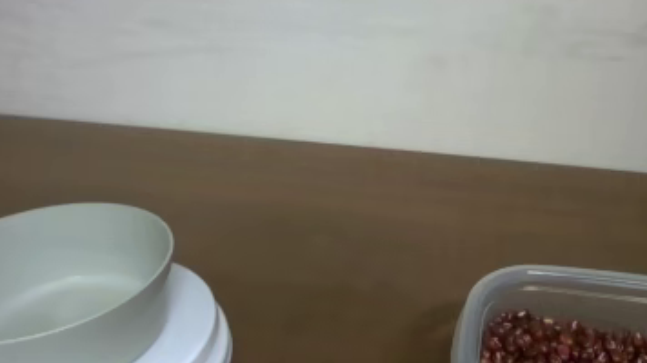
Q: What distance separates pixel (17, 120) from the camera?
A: Roughly 76.0 cm.
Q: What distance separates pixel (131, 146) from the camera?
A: Roughly 67.2 cm.
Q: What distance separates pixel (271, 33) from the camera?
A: Roughly 63.1 cm.
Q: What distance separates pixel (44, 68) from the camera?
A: Roughly 73.7 cm.
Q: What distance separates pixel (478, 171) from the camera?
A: Roughly 58.1 cm.
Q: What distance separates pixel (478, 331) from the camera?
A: Roughly 25.9 cm.
